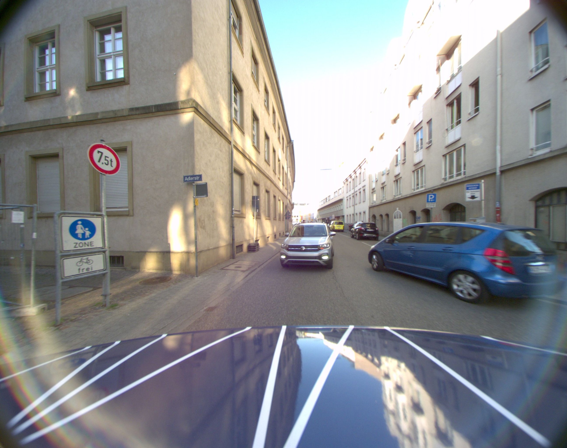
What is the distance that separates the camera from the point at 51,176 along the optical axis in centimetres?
710

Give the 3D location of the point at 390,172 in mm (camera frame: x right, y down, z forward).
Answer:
(9871, -4966, 18533)

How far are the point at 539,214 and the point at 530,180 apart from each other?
117 cm

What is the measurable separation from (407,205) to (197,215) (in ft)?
50.0

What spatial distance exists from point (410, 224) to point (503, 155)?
26.3 ft

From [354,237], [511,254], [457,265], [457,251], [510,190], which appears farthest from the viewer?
[354,237]

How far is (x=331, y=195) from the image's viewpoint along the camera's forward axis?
2117 inches

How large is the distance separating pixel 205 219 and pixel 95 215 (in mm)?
3759

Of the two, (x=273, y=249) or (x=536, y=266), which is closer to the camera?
(x=536, y=266)

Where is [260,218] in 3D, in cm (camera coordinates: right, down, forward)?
(-157, -47, 1291)

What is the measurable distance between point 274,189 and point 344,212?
87.2 ft

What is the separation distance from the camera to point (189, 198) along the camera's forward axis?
5924 millimetres

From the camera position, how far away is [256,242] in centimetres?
1235

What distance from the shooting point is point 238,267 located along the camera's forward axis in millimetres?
7623

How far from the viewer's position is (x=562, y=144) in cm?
574

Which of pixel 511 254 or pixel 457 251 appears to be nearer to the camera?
pixel 511 254

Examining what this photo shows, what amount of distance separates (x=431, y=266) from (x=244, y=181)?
8429 mm

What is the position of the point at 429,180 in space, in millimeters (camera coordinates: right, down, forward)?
(8980, -2830, 12359)

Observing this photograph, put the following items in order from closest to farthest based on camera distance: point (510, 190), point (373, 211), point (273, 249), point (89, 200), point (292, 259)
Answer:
point (292, 259), point (89, 200), point (510, 190), point (273, 249), point (373, 211)

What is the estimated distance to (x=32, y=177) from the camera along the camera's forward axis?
7.20 m

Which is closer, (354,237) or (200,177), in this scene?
(200,177)

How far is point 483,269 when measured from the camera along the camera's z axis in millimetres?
3491

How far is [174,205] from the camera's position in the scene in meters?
6.05
